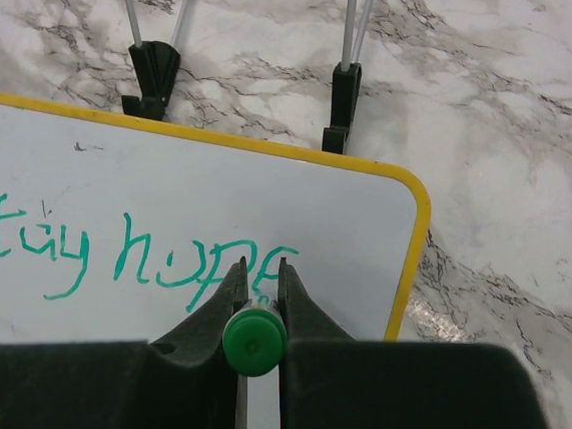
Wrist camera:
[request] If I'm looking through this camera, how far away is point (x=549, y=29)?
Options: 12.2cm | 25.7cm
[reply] 25.7cm
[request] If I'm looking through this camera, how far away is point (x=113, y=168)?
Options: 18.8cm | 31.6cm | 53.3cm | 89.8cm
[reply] 18.8cm
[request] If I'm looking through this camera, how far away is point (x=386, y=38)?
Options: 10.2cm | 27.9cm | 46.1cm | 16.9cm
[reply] 27.9cm
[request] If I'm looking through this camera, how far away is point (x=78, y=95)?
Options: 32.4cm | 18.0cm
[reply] 32.4cm
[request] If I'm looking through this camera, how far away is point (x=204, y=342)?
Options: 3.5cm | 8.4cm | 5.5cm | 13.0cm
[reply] 8.4cm
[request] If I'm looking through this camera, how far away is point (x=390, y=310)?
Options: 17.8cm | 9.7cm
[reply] 17.8cm
